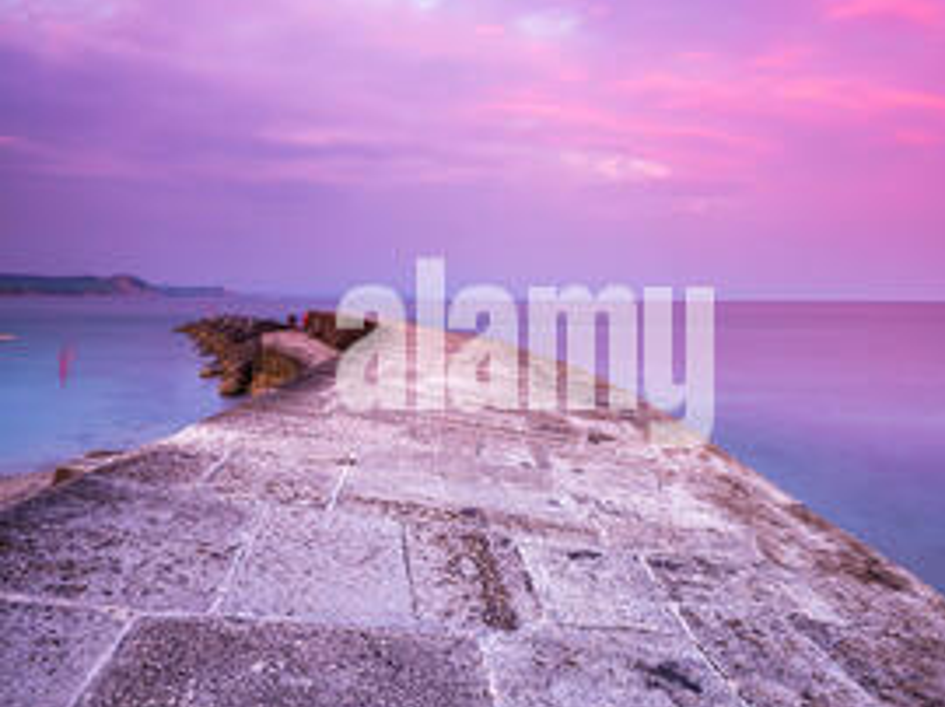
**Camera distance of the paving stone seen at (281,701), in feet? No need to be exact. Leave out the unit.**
7

